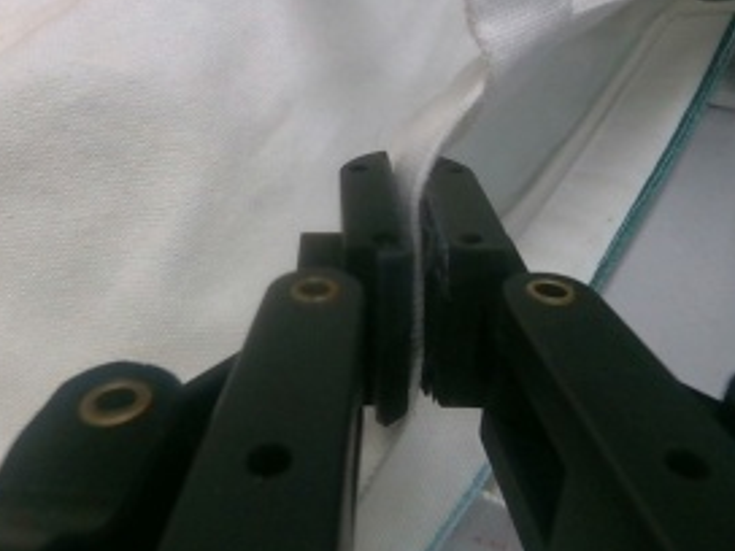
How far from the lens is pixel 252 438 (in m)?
0.055

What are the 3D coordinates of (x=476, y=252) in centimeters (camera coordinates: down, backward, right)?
(-0.3, -8.0, 1.5)

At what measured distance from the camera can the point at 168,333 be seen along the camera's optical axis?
152mm

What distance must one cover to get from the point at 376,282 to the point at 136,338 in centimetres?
9.0

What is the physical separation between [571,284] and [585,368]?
18mm

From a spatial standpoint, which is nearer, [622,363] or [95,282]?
[622,363]

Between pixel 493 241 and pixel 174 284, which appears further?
pixel 174 284

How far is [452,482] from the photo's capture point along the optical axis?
139mm

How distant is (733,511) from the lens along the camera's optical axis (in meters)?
0.047

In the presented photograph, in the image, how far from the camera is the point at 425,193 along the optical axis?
0.321 feet

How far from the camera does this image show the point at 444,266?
0.082 meters

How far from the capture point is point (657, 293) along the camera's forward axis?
0.177m

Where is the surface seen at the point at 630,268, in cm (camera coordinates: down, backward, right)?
(-0.2, -17.9, 8.0)

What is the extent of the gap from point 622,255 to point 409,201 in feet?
0.358

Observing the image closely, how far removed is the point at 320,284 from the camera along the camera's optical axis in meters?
0.080

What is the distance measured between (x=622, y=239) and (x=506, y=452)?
12.0 centimetres

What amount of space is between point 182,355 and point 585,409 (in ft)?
0.379

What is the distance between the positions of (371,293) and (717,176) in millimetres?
174

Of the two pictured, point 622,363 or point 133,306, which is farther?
point 133,306

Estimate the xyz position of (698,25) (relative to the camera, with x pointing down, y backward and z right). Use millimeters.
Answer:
(-87, -202, 116)

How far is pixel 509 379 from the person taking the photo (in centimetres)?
7.6
